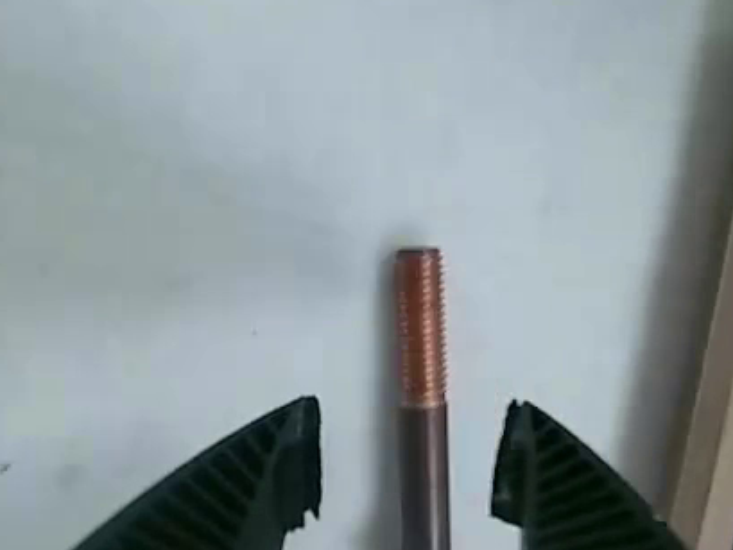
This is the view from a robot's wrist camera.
> How far from the camera would you say pixel (531, 77) is? Answer in cm.
17.0
> Guess how far pixel (445, 129) is from the lens. Answer in cm.
16.7
> Not the pixel distance, the real one: how far is pixel (106, 237) from pixel (454, 174)? Answer in cm.
7.1
> Now determine: pixel (454, 174) or pixel (551, 438), which is farther from the camera?
pixel (454, 174)
